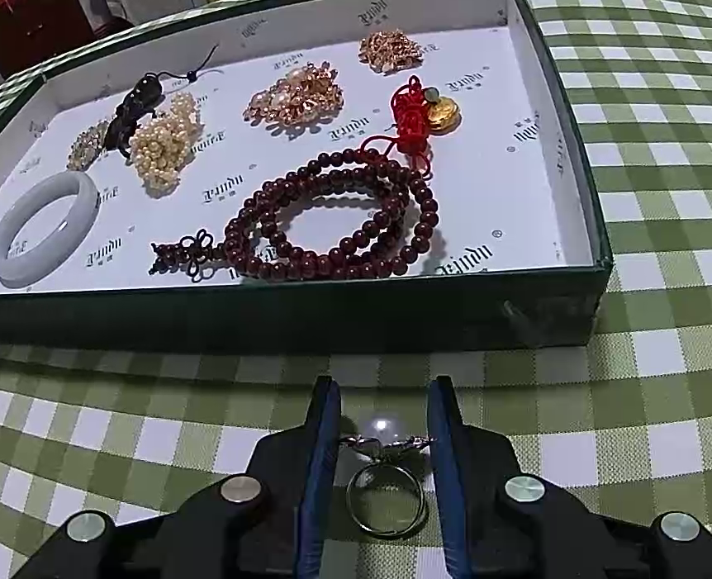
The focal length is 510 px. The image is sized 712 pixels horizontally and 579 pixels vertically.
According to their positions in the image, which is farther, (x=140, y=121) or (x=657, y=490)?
(x=140, y=121)

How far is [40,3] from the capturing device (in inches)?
59.88

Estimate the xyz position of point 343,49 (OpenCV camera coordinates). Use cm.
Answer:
(-0.8, -13.3, 26.2)

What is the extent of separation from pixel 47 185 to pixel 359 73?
0.583 feet

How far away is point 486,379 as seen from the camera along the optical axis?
13.1 centimetres

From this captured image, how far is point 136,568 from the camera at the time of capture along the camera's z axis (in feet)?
0.217

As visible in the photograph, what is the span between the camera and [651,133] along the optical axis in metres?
0.175

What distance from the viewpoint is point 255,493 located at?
0.259 ft

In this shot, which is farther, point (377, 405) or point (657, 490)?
point (377, 405)

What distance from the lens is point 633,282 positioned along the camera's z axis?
0.138m

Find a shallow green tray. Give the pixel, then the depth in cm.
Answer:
[253,317], 13.2 cm

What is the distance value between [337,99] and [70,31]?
211.8 centimetres

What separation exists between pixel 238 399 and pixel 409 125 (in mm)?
117

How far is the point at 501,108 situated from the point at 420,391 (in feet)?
0.426

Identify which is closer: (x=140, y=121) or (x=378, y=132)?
(x=378, y=132)

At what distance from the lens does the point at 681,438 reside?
10.6 centimetres

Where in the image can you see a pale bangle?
(45,229)

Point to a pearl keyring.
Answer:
[386, 482]

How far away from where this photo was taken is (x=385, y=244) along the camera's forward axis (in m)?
0.158

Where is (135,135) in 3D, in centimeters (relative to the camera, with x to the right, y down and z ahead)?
(-10.2, -6.9, 21.1)
